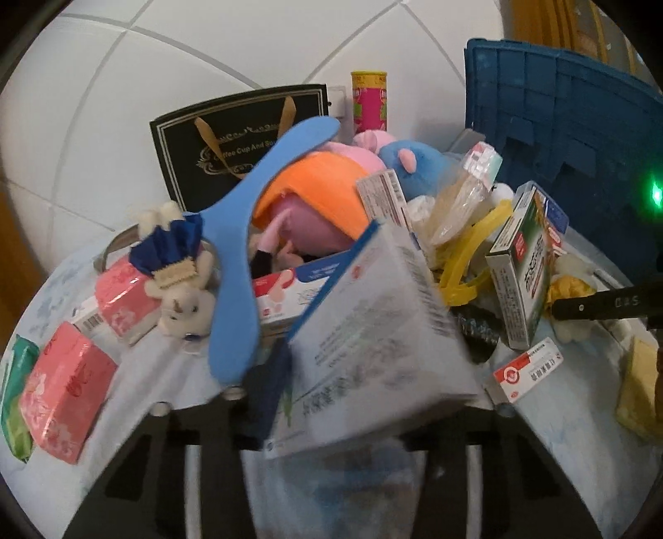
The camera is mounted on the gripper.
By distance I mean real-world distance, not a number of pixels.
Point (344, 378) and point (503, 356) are 152 mm apart.
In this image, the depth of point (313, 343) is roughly 102 mm.
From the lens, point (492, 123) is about 320 mm away.
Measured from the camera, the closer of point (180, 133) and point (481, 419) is point (481, 419).
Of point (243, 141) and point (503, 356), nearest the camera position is point (503, 356).
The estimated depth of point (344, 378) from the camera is 78 mm.
